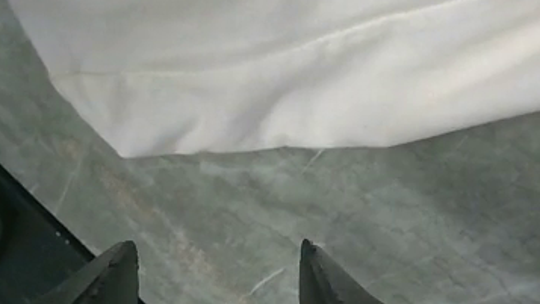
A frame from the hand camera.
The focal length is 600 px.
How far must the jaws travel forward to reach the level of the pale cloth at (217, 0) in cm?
6.5 centimeters.
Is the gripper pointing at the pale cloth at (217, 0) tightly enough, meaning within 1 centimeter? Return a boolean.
False
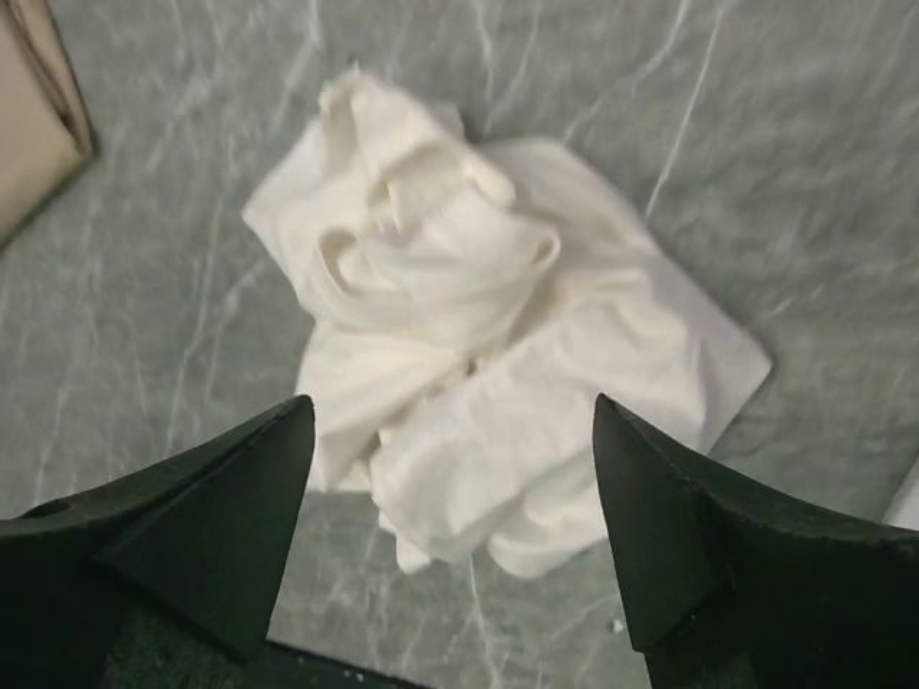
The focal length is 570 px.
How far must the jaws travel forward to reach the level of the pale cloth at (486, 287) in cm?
10.1 centimeters.
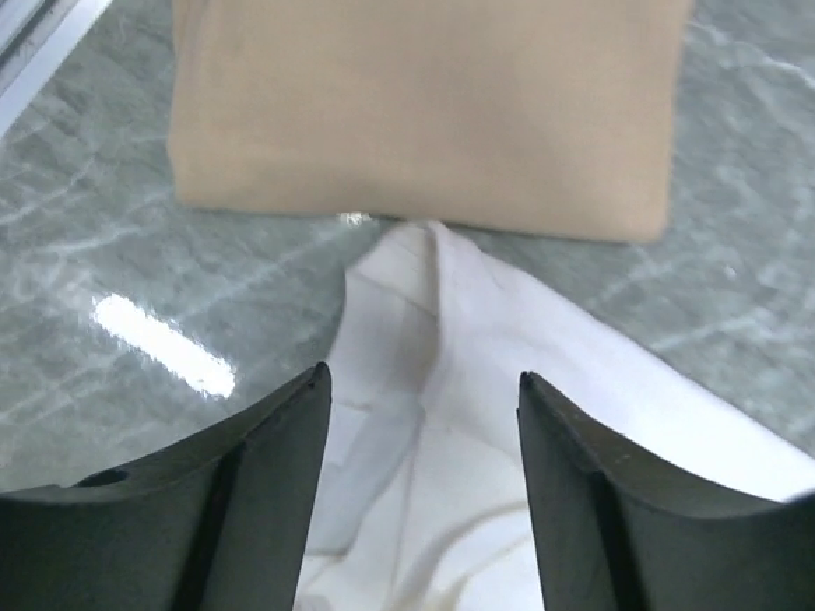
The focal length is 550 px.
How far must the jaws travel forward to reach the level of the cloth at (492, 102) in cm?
15.0 centimeters.
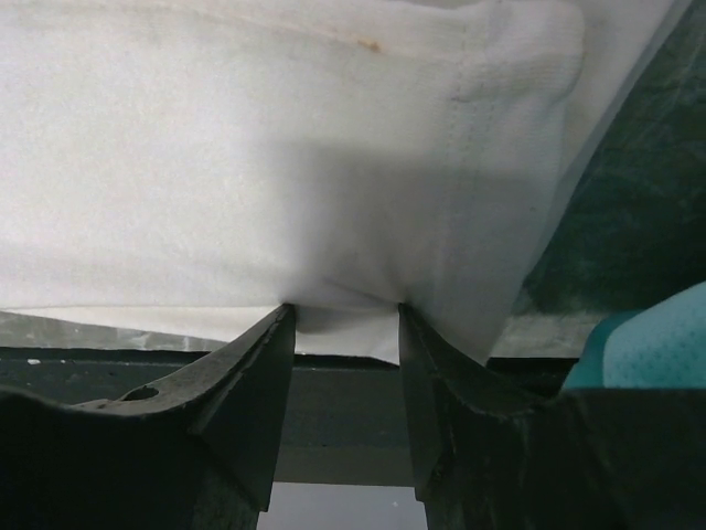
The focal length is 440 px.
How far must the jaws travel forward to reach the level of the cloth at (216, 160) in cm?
1.0 centimeters.
